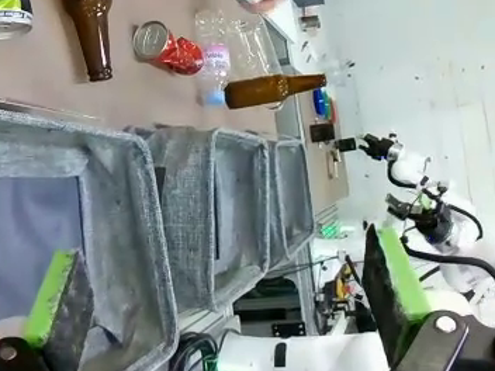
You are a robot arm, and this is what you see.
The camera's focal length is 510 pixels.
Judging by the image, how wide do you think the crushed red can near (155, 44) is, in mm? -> 48
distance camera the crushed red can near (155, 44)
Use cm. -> 66.5
